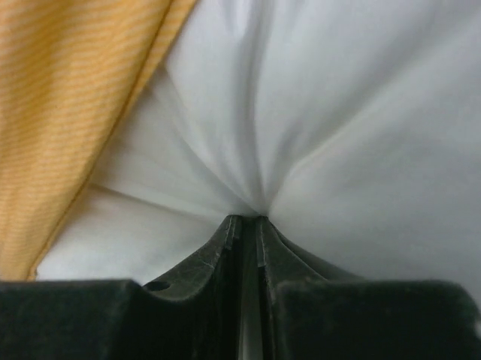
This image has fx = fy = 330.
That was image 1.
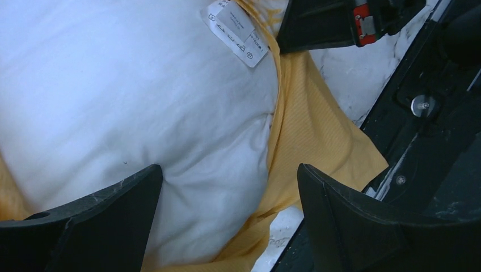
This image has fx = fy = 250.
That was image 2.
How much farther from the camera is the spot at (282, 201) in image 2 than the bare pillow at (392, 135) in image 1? 12 centimeters
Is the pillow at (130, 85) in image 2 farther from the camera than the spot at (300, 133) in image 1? Yes
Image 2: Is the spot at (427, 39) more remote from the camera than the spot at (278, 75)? Yes
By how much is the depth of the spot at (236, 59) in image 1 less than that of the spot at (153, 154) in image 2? 3 centimeters
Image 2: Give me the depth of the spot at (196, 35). Around 16 centimeters
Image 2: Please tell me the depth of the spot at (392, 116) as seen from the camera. Around 31 centimeters
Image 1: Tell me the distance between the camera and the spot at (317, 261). Around 13 centimeters
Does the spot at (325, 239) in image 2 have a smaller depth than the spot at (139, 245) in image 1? Yes
